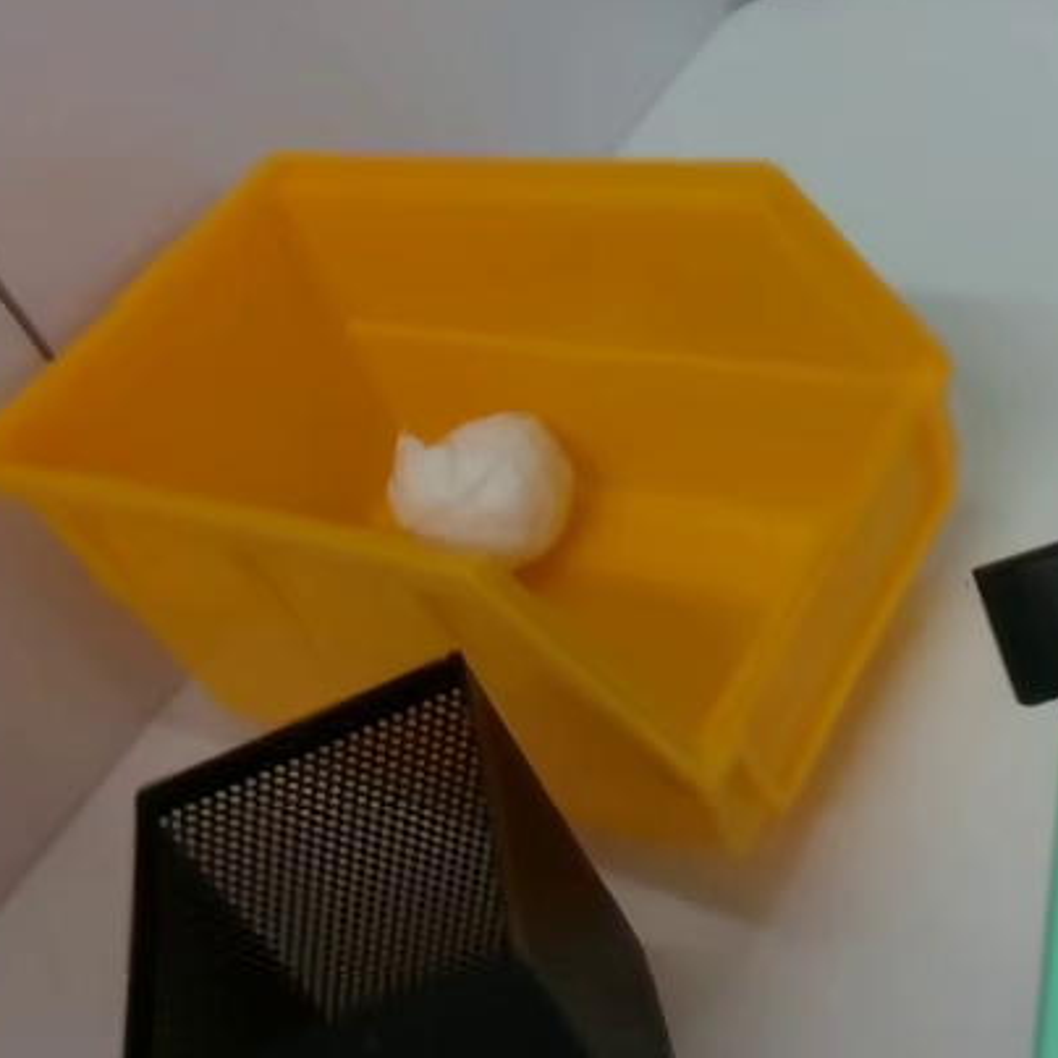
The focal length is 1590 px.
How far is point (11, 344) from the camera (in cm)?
45.3
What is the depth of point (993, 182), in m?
0.57
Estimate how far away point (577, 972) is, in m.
0.30
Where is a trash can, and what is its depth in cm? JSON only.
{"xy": [703, 587], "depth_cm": 47.0}
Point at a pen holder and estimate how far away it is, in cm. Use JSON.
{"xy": [360, 875], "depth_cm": 33.6}
